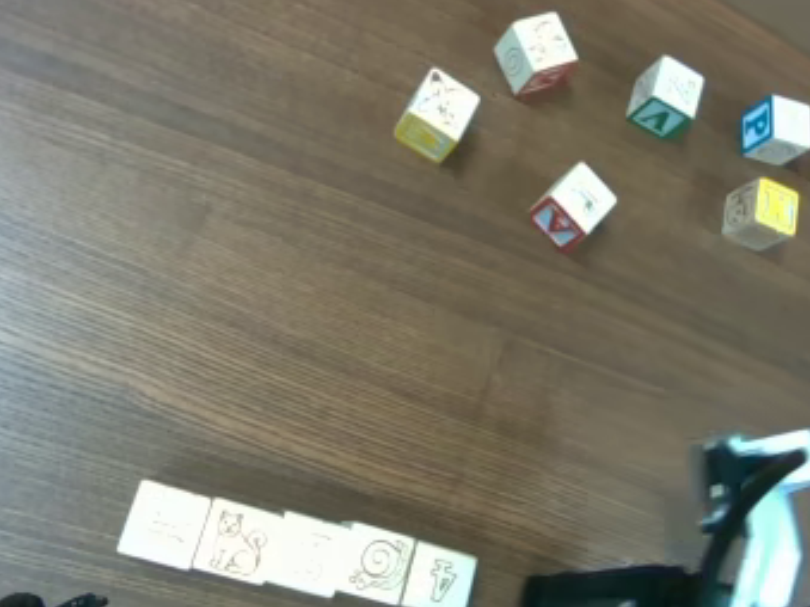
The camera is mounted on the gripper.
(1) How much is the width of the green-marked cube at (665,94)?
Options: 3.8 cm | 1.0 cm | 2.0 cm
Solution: 3.8 cm
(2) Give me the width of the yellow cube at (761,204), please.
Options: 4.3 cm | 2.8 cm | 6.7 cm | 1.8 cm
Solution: 4.3 cm
